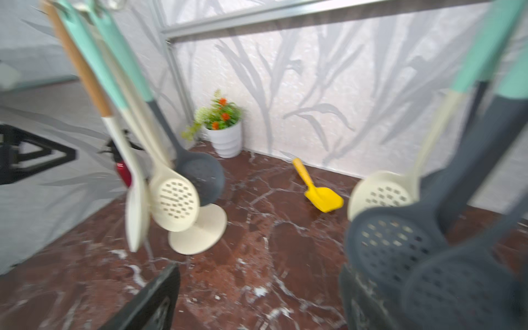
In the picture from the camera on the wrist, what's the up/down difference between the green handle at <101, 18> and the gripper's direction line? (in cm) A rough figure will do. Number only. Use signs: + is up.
13

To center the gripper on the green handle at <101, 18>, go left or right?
left

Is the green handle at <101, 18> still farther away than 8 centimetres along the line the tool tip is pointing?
yes

